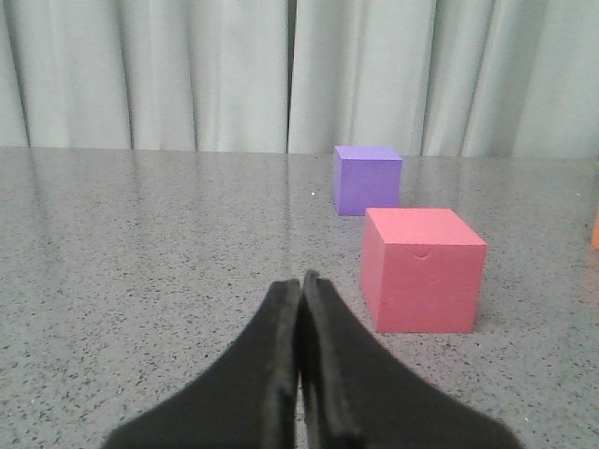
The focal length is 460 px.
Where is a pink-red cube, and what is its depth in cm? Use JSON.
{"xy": [423, 256], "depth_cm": 26.5}
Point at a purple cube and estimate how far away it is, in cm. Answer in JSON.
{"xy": [367, 170], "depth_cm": 45.3}
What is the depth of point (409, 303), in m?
0.274
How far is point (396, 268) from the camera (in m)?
0.268
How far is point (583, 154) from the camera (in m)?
0.751
